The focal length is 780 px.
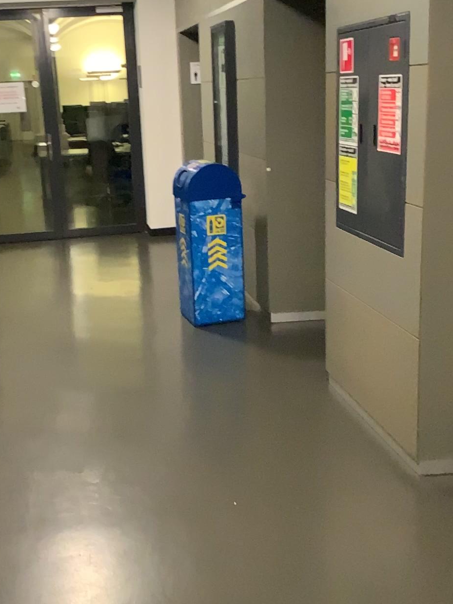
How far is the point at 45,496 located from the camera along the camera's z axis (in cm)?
306

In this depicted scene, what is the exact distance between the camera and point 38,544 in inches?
108

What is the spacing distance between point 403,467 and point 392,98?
1.49m

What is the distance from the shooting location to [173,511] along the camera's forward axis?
116 inches

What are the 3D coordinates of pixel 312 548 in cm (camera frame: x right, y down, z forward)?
(29, 84, 270)

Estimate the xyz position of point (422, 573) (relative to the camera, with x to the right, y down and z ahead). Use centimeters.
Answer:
(62, 87, 256)

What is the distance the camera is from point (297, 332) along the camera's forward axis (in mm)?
5012

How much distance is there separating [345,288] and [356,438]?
2.38 ft

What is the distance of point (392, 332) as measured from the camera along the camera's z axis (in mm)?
3247

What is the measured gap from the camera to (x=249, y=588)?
2.50 meters

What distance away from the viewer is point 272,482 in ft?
10.3

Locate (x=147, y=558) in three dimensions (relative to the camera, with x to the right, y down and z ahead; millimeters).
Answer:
(-269, 873, 2654)

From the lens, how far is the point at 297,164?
16.4 ft

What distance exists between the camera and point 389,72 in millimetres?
3111
